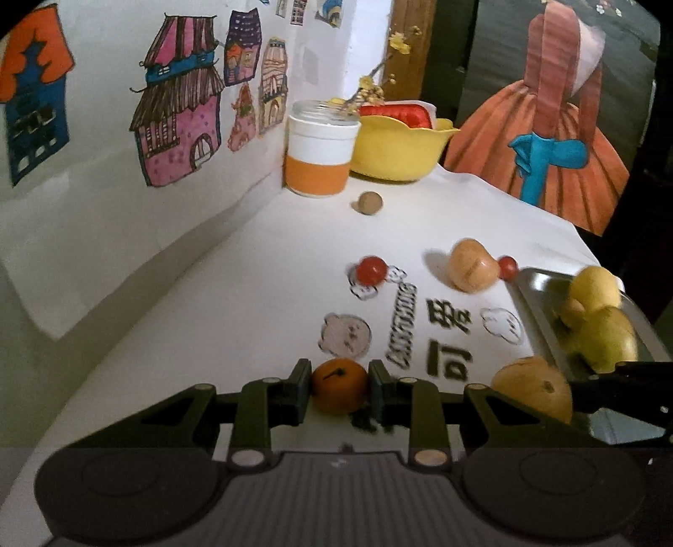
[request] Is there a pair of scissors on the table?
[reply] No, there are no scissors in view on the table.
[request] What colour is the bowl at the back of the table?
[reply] The bowl is yellow.
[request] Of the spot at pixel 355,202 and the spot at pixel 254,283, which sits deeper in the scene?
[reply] The spot at pixel 355,202 is the more distant one.
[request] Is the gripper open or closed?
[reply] The gripper is partly open, with its fingertips on either side of a small round fruit.
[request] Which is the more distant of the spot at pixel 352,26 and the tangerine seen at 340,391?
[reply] It would be the spot at pixel 352,26.
